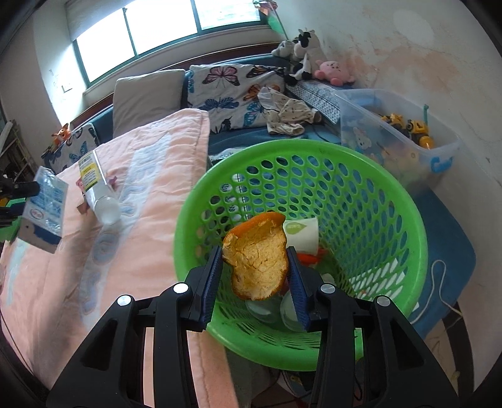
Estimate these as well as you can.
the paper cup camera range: 30.3 cm.
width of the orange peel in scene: 3.7 cm.
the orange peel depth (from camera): 10.5 cm.
